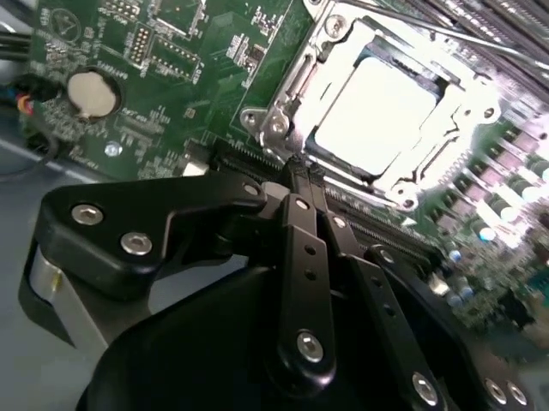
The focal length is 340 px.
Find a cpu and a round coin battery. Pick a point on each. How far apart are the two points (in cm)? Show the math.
Cpu: pixel (375, 114), depth ≈ 14.8 cm
Round coin battery: pixel (90, 95), depth ≈ 14.7 cm
Gap in the image plane ≈ 12.4 cm
Depth gap = 14.8 − 14.7 = 0.1 cm
Distance = √(gap in the image plane² + depth gap²) = √(12.4² + 0.1²) = 12.4 cm
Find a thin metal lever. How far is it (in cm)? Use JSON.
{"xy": [429, 28], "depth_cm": 13.6}
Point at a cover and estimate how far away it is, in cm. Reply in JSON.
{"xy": [420, 167], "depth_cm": 16.4}
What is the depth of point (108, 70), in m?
0.15
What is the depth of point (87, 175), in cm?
17.0
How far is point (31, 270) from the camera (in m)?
0.07
